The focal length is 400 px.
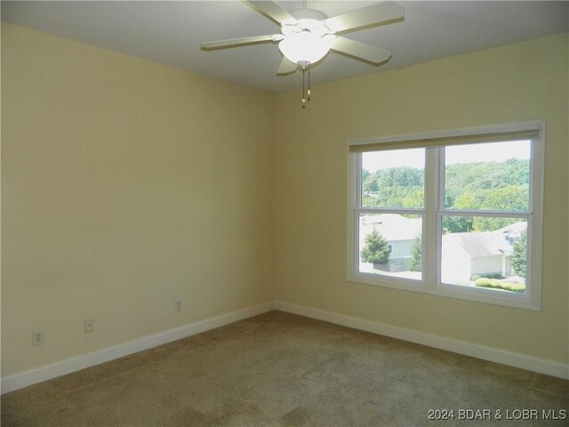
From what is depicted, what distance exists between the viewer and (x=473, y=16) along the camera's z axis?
2.73 m

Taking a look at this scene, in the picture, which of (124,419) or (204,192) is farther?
(204,192)

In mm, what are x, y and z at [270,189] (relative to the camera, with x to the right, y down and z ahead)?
(-168, -288, 4945)

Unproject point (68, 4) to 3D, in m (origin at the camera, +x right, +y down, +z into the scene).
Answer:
(-1.37, -1.33, 2.56)

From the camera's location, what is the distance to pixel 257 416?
258 cm

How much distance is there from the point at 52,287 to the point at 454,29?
3.58 meters

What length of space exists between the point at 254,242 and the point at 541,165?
294cm

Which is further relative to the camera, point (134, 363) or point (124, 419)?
point (134, 363)

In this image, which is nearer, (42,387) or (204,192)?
(42,387)

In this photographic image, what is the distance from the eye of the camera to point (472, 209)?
3545 millimetres

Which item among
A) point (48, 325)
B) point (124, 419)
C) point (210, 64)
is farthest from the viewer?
point (210, 64)

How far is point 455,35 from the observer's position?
3.05m

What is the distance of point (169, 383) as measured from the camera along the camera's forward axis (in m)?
3.02

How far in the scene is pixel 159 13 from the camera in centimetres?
269

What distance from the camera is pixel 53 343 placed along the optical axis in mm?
3119

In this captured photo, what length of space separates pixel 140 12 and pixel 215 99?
159 cm

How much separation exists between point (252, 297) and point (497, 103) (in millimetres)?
3176

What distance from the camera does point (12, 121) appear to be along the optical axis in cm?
287

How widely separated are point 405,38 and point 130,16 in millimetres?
2016

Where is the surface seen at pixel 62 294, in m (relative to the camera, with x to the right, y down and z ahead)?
(-1.73, 0.63, 3.16)

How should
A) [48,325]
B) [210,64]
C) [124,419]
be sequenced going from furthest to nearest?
1. [210,64]
2. [48,325]
3. [124,419]

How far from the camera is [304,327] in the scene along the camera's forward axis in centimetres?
430

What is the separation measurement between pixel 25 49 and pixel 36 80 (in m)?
0.22
